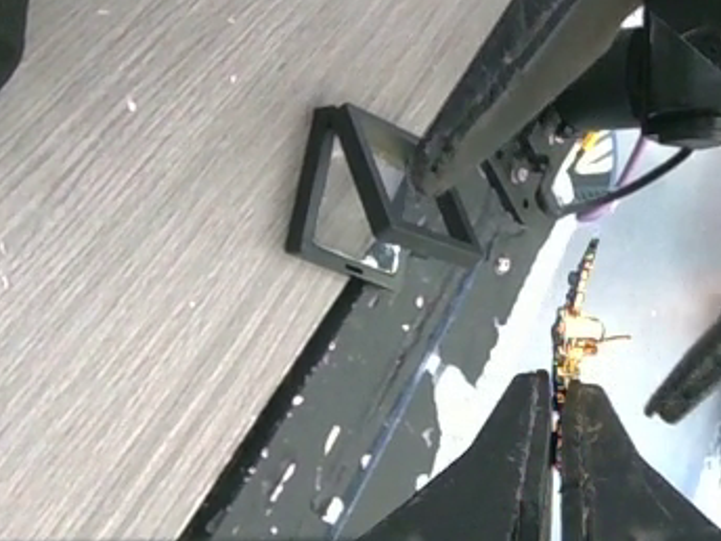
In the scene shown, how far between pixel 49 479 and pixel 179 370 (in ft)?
0.199

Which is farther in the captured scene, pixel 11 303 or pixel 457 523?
pixel 11 303

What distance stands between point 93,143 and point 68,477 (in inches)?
4.58

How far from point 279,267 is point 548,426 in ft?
1.009

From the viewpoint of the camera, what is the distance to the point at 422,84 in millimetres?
486

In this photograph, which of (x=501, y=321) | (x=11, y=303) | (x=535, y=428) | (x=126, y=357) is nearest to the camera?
(x=535, y=428)

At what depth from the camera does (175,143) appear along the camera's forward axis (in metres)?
0.372

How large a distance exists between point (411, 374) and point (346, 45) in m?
0.168

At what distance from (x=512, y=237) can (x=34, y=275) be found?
291 millimetres

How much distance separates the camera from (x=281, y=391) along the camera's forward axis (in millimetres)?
420

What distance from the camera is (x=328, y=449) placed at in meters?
0.434

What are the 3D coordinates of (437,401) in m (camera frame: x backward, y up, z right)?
(-0.490, -0.070, 0.042)

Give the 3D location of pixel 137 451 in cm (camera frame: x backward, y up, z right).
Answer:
(-36.2, -6.7, -8.0)

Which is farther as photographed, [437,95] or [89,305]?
[437,95]

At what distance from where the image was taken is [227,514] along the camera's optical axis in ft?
1.287

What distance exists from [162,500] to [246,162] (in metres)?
0.138

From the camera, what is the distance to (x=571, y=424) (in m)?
0.110

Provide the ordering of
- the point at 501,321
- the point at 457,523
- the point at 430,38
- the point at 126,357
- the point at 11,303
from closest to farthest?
the point at 457,523
the point at 11,303
the point at 126,357
the point at 430,38
the point at 501,321

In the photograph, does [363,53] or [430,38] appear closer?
[363,53]

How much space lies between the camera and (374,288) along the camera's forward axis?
45.9 centimetres

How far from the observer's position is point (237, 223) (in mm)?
395

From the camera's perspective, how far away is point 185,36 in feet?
1.228

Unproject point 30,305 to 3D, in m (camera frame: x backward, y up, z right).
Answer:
(-0.331, -0.011, -0.106)
